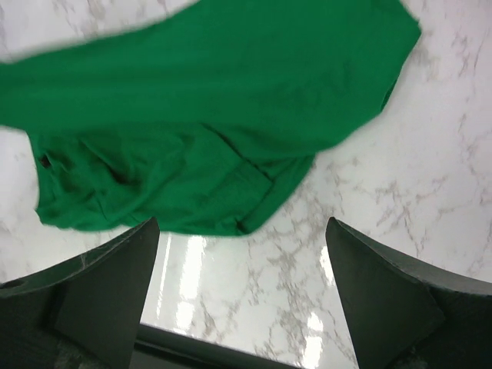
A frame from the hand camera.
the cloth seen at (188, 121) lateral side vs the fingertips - left
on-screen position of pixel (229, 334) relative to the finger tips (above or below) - below
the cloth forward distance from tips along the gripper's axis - 22 cm
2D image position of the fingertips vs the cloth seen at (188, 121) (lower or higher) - lower
